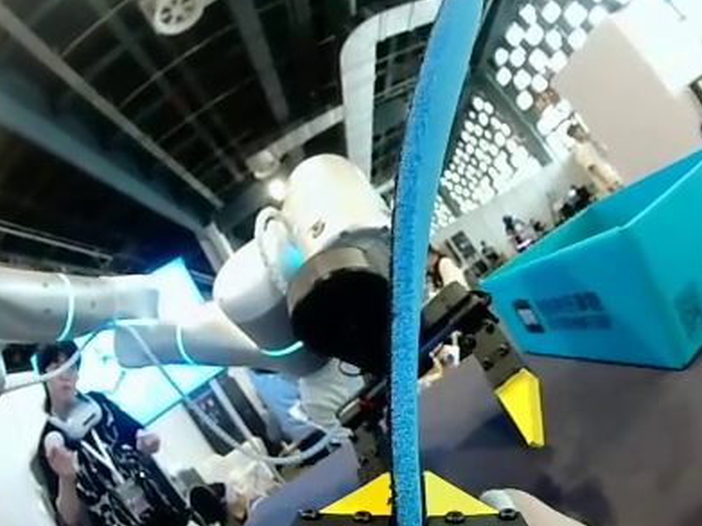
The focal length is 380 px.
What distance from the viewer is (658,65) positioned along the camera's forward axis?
3.223 metres

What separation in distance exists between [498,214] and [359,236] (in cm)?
694.7

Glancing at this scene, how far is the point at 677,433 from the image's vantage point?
171mm

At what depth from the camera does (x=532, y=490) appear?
239 millimetres

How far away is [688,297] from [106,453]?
1903 mm

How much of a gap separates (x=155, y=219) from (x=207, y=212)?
1.076m

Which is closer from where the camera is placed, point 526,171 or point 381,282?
point 381,282

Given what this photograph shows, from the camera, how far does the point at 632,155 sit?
13.716 feet

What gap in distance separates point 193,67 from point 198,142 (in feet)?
4.800

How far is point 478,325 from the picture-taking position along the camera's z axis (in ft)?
0.710

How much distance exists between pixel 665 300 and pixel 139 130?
577.2 cm

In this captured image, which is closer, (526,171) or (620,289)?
(620,289)

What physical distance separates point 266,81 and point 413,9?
7.664 feet

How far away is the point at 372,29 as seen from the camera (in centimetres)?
469.6

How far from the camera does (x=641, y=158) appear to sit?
160.14 inches

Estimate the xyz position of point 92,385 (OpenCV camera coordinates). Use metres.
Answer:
(-1.324, 0.515, 1.503)

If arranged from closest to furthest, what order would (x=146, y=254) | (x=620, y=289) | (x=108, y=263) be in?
(x=620, y=289) → (x=108, y=263) → (x=146, y=254)

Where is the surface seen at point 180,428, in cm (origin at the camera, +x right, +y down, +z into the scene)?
(-208.2, 180.4, 382.6)

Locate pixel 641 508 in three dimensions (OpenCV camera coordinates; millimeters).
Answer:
(173, 142, 140)

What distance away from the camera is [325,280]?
0.218 metres

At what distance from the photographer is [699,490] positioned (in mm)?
115

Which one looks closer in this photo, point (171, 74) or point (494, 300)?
point (494, 300)

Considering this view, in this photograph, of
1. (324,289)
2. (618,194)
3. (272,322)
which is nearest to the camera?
(324,289)
